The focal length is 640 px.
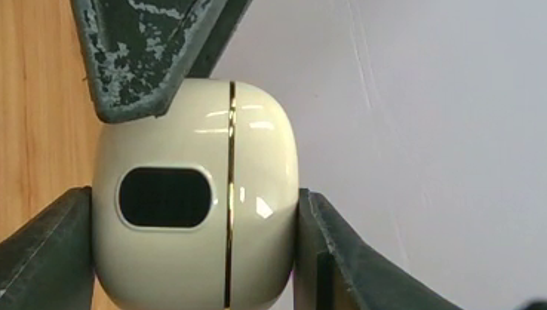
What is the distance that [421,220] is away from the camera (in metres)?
0.44

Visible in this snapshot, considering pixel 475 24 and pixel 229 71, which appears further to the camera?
pixel 229 71

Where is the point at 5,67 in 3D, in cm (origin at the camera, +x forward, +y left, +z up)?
(46.1, 20.3, 6.6)

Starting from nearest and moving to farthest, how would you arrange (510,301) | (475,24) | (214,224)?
1. (214,224)
2. (510,301)
3. (475,24)

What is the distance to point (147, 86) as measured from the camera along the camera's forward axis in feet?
0.37

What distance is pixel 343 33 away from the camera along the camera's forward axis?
1.589ft

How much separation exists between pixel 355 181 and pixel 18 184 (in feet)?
0.79

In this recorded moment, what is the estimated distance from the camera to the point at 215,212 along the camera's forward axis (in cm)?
12.9

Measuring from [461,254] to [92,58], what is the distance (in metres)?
0.36

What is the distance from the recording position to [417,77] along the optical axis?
0.46m

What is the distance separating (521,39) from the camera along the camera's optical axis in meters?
0.43

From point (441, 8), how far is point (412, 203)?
139 millimetres

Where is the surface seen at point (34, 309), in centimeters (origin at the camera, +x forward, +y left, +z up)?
(9.6, 3.7, -2.4)

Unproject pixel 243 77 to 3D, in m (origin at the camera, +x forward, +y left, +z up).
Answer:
(0.512, 0.025, 0.062)

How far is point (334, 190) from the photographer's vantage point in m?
0.47

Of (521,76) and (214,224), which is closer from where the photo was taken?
(214,224)

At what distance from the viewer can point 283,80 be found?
497 mm

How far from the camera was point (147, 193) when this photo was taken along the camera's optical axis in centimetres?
12.8

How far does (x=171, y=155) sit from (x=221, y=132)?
0.01 m

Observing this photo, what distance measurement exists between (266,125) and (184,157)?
0.02 m

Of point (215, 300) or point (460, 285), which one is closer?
point (215, 300)

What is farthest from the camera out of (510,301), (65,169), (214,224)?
(65,169)

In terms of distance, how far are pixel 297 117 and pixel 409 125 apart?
84 mm
